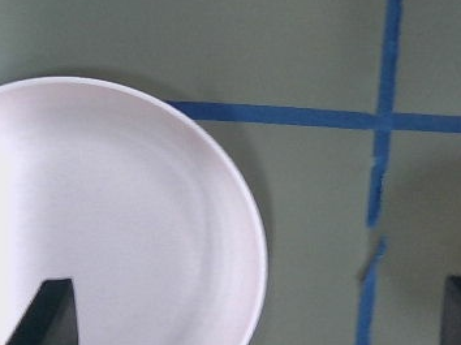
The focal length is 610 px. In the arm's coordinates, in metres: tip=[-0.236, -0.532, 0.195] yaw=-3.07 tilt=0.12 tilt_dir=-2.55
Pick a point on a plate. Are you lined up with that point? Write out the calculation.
Plate: pixel (80, 179)
Going straight down, the gripper lands at: (211, 175)
Error right in the image ≈ -0.069 m
Error up in the image ≈ -0.002 m
Image right, in the arm's axes = (cos(yaw), sin(yaw)) = (cos(-3.07), sin(-3.07)) = (-0.997, -0.072)
Image up, in the arm's axes = (-sin(yaw), cos(yaw)) = (0.072, -0.997)
Move = error right × image right + error up × image up = -0.069 × (-0.997, -0.072) + (-0.002) × (0.072, -0.997) = (0.069, 0.007) m
New position = tip + move = (-0.236, -0.532) + (0.069, 0.007) = (-0.167, -0.525) m
Distance to move = √(0.069² + 0.007²) = 0.069 m
Lined up (within 0.02 m)? 0.069 ≥ 0.02, so no
